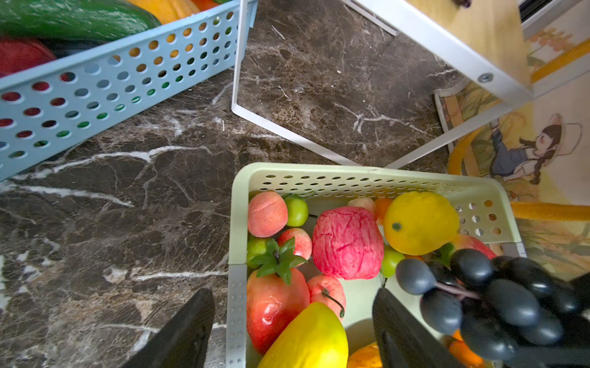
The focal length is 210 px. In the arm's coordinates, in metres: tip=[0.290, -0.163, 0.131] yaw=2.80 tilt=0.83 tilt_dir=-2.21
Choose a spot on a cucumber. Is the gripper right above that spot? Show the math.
Cucumber: at (105, 21)
Where the gripper would land: (260, 283)
Offset right in the image ≈ -0.119 m
Offset up in the image ≈ 0.159 m
Image right, in the arm's axes = (cos(yaw), sin(yaw)) = (cos(2.80), sin(2.80)) = (-0.942, 0.335)
Image up, in the arm's axes = (-sin(yaw), cos(yaw)) = (-0.335, -0.942)
Move = offset right · image right + offset up · image up = -0.119 · (-0.942, 0.335) + 0.159 · (-0.335, -0.942) = (0.059, -0.190) m
Target = tip + move = (0.290, -0.163) + (0.059, -0.190) = (0.349, -0.353) m
Length of the move = √(0.059² + (-0.190)²) = 0.199 m
Lined up (within 0.02 m)? 0.199 ≥ 0.02, so no
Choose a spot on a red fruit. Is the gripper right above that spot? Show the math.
Red fruit: at (277, 300)
Where the gripper would land: (260, 283)
Offset right in the image ≈ 0.013 m
Offset up in the image ≈ -0.011 m
Image right, in the arm's axes = (cos(yaw), sin(yaw)) = (cos(2.80), sin(2.80)) = (-0.942, 0.335)
Image up, in the arm's axes = (-sin(yaw), cos(yaw)) = (-0.335, -0.942)
Move = offset right · image right + offset up · image up = 0.013 · (-0.942, 0.335) + (-0.011) · (-0.335, -0.942) = (-0.009, 0.015) m
Target = tip + move = (0.290, -0.163) + (-0.009, 0.015) = (0.281, -0.148) m
Length of the move = √((-0.009)² + 0.015²) = 0.017 m
Lined up (within 0.02 m)? 0.017 < 0.02, so yes
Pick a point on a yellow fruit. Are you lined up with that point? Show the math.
Yellow fruit: at (421, 224)
Where the gripper would land: (260, 283)
Offset right in the image ≈ 0.123 m
Offset up in the image ≈ 0.043 m
Image right, in the arm's axes = (cos(yaw), sin(yaw)) = (cos(2.80), sin(2.80)) = (-0.942, 0.335)
Image up, in the arm's axes = (-sin(yaw), cos(yaw)) = (-0.335, -0.942)
Move = offset right · image right + offset up · image up = 0.123 · (-0.942, 0.335) + 0.043 · (-0.335, -0.942) = (-0.130, 0.001) m
Target = tip + move = (0.290, -0.163) + (-0.130, 0.001) = (0.160, -0.162) m
Length of the move = √((-0.130)² + 0.001²) = 0.130 m
Lined up (within 0.02 m)? 0.130 ≥ 0.02, so no
